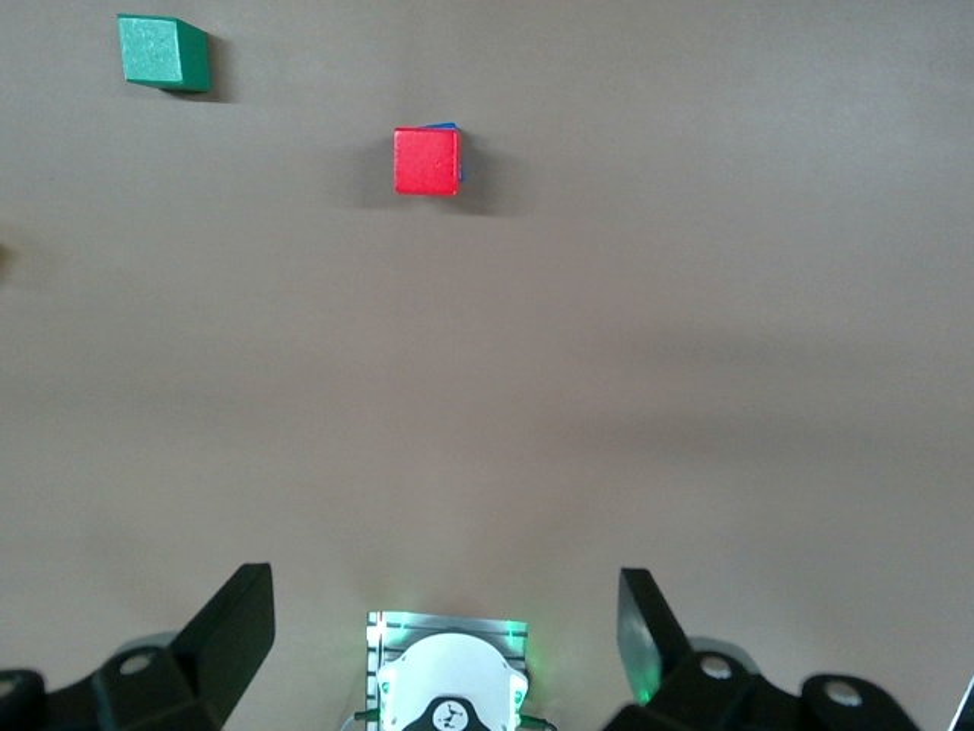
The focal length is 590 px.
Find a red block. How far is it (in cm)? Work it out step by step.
Location: (423, 153)
Edges: (394, 162), (460, 162)
Size in the image = 460 - 394 = 66 px
Real size ≈ 5.3 cm
Distance = focal length * real size / size in the image = 590 * 5.3 / 66 = 47.4 cm
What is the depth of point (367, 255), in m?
0.58
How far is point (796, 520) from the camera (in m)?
0.67
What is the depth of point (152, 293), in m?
0.59
